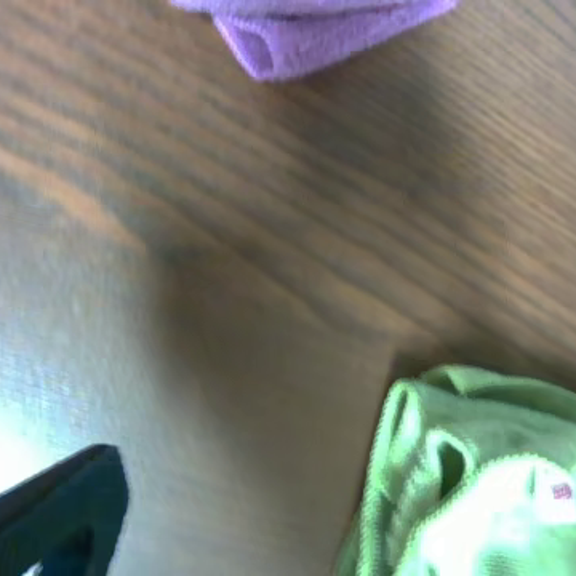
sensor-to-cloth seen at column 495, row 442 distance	19.4 centimeters.
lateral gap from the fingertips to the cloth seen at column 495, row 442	5.3 centimeters right.
